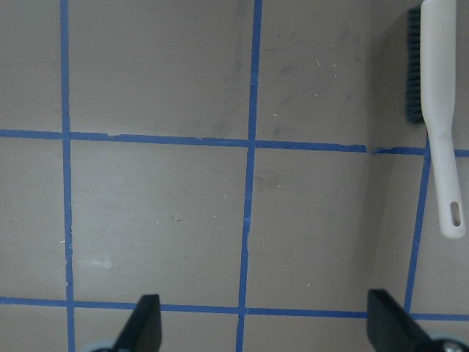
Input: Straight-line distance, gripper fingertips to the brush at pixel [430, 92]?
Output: My estimate: 35.0 centimetres.
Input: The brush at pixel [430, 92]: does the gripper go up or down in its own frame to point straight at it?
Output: Move the gripper up.
